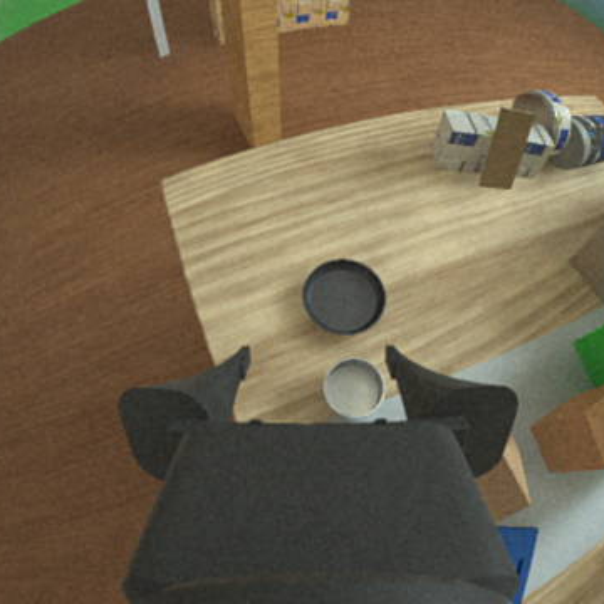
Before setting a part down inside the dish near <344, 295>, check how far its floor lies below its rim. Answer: 0.8 centimetres
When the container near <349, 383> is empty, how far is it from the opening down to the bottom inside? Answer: 1.8 centimetres
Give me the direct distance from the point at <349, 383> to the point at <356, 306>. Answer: 6.5 centimetres
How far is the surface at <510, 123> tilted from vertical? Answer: 18°
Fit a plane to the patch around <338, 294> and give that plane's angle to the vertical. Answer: 90°
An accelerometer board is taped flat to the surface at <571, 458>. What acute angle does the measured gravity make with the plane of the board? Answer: 0°
